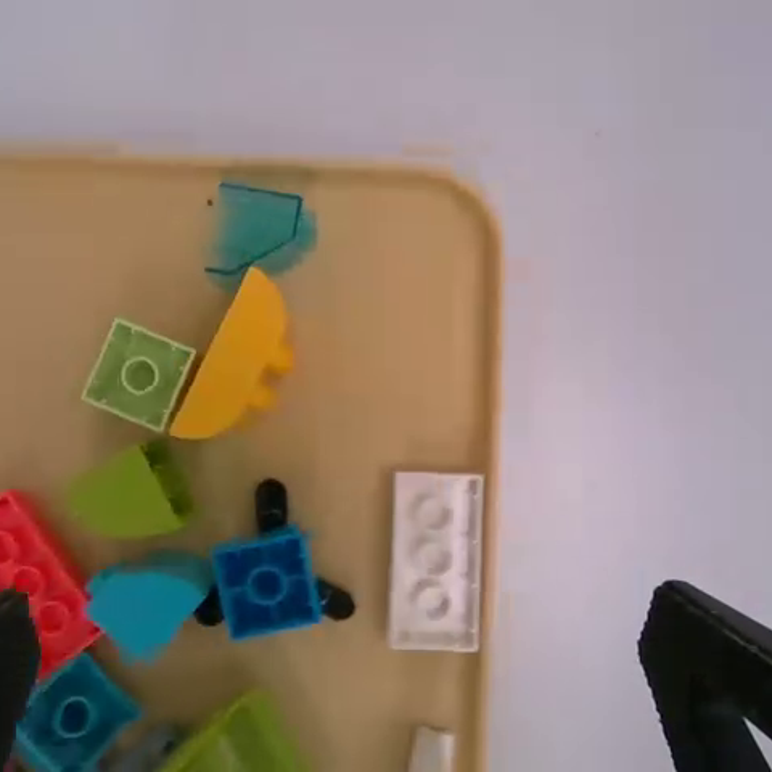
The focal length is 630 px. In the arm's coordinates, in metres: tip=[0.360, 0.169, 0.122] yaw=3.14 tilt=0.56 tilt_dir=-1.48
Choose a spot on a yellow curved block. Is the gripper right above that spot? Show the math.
Yellow curved block: at (248, 346)
Where the gripper would land: (364, 518)
Error right in the picture ≈ -0.039 m
Error up in the picture ≈ 0.062 m
Picture right, in the arm's axes = (cos(yaw), sin(yaw)) = (cos(3.14), sin(3.14)) = (-1.000, 0.002)
Picture up, in the arm's axes = (-sin(yaw), cos(yaw)) = (-0.002, -1.000)
Move = error right × picture right + error up × picture up = -0.039 × (-1.000, 0.002) + 0.062 × (-0.002, -1.000) = (0.039, -0.062) m
Goal = tip + move = (0.360, 0.169) + (0.039, -0.062) = (0.399, 0.107) m
Distance to move = √(0.039² + (-0.062)²) = 0.073 m
Lined up (within 0.02 m)? 0.073 ≥ 0.02, so no
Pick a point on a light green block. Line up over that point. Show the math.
Light green block: at (140, 370)
Where the gripper would land: (364, 518)
Error right in the picture ≈ -0.080 m
Error up in the picture ≈ 0.056 m
Picture right, in the arm's axes = (cos(yaw), sin(yaw)) = (cos(3.14), sin(3.14)) = (-1.000, 0.002)
Picture up, in the arm's axes = (-sin(yaw), cos(yaw)) = (-0.002, -1.000)
Move = error right × picture right + error up × picture up = -0.080 × (-1.000, 0.002) + 0.056 × (-0.002, -1.000) = (0.080, -0.056) m
Goal = tip + move = (0.360, 0.169) + (0.080, -0.056) = (0.440, 0.113) m
Distance to move = √(0.080² + (-0.056)²) = 0.098 m
Lined up to begin with (within 0.02 m)? 0.098 ≥ 0.02, so no
